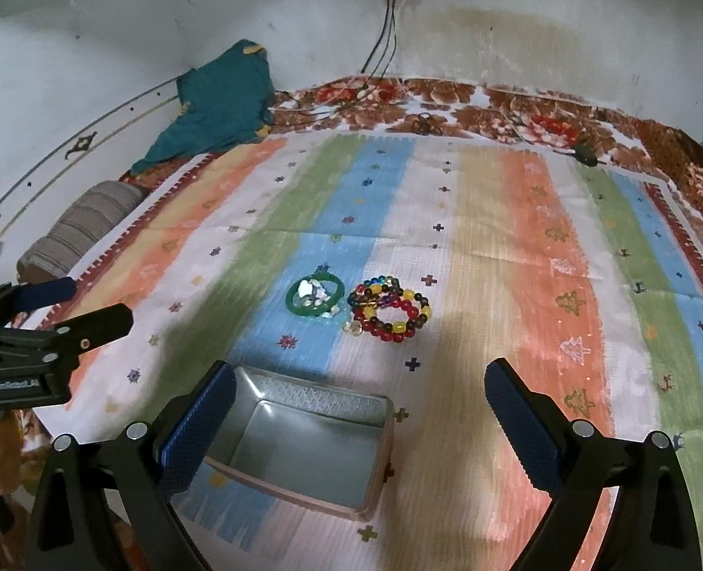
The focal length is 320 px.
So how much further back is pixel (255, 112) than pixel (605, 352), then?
59.5 cm
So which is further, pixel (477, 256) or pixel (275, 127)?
Pixel (275, 127)
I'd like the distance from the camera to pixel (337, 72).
91.1 cm
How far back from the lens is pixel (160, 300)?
41.3 cm
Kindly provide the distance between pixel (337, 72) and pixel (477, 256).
89.6 cm
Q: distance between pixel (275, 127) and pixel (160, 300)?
66.3 cm
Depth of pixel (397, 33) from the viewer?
75.0 cm
